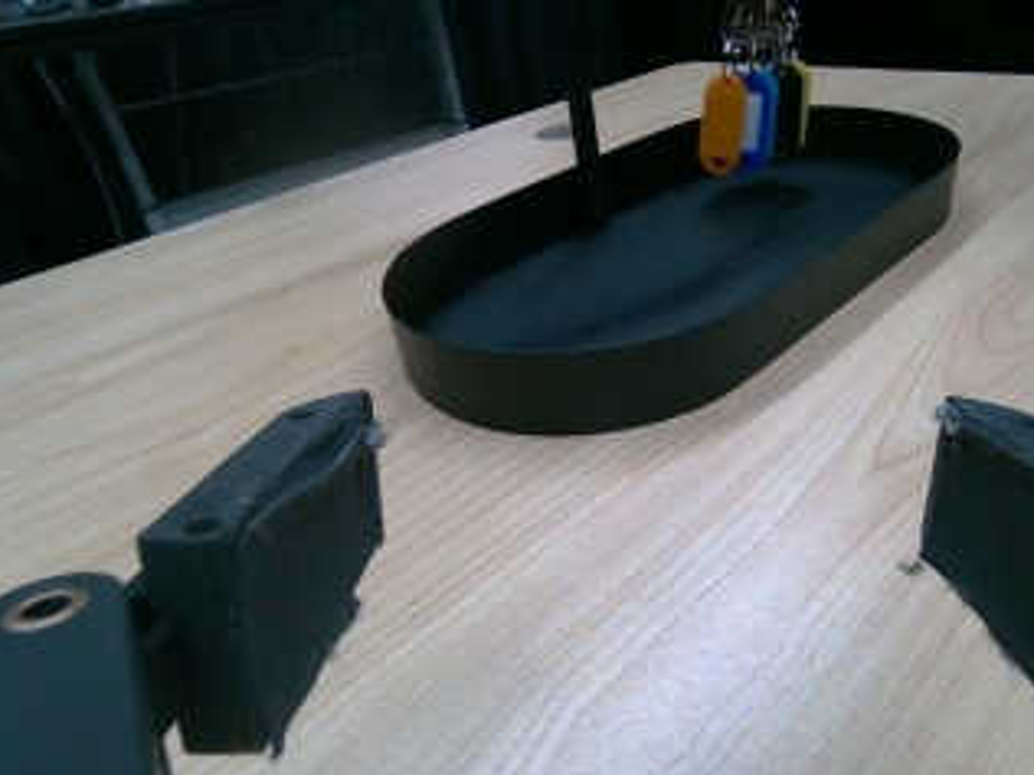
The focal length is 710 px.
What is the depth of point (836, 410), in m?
0.224
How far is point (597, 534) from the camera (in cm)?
19.3
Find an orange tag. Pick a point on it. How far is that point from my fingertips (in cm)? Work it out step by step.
Where the fingertips would meet: at (643, 439), depth ≈ 11.4 cm
Orange tag: at (724, 99), depth ≈ 35.5 cm
Forward = object depth - fingertip depth = 35.5 - 11.4 = 24.1 cm
Right of the fingertips ≈ 6.2 cm
Down from the fingertips ≈ -15.5 cm
Straight-line distance = √(forward² + right² + down²) = √(24.1² + 6.2² + (-15.5)²) = 29.3 cm
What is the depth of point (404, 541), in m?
0.200
